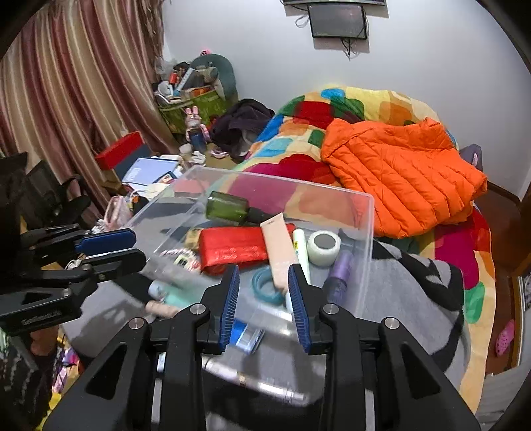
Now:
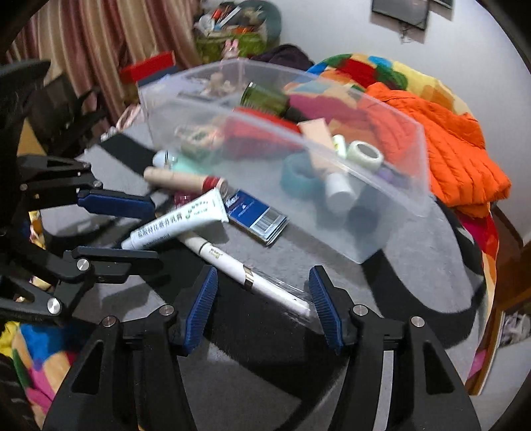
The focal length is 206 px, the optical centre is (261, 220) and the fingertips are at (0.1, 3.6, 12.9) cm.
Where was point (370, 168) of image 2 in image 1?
[327, 263]
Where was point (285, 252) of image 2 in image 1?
[266, 355]
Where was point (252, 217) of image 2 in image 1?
[236, 336]
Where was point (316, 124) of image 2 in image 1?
[277, 223]
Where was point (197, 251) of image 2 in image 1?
[204, 368]
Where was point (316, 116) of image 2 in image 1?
[276, 210]
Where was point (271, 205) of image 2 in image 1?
[248, 321]
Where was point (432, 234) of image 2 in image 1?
[398, 296]
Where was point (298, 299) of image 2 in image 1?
[279, 389]
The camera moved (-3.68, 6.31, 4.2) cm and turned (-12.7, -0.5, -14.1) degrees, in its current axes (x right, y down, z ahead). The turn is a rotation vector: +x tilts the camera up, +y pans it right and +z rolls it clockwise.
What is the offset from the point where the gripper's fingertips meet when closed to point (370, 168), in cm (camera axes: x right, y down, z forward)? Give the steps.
In image 1: (327, 263)
Lens distortion: too large to triangulate
Estimated depth: about 17.5 cm
Right of the camera: about 10.6 cm
Down from the camera: about -5.0 cm
Offset = (right, down, depth) - fingertips = (10.6, -5.0, 17.5) - (0.1, 3.6, 12.9) = (10.5, -8.6, 4.6) cm
Is that point where the fingertips would close? no
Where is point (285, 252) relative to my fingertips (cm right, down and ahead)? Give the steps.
In image 1: (266, 355)
Lens distortion: too large to triangulate
Estimated depth: about 14.2 cm
Right of the camera = (x - centre x) * depth / focal length = (285 - 261) * 14.2 / 206 = 1.7 cm
Down from the camera = (y - centre y) * depth / focal length = (252 - 220) * 14.2 / 206 = 2.2 cm
Offset = (right, down, depth) - fingertips = (1.7, 2.2, 14.2) - (0.1, 3.6, 12.9) = (1.6, -1.4, 1.3) cm
Is that point where the fingertips would close? no
